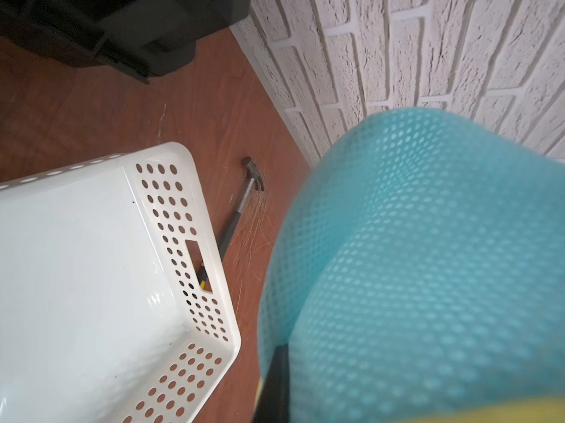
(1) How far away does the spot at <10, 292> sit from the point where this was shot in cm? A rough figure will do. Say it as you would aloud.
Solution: Eighteen centimetres
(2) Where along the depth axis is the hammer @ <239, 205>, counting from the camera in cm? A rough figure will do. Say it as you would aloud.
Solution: Forty centimetres
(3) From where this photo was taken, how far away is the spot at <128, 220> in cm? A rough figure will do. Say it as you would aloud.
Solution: Twenty-five centimetres
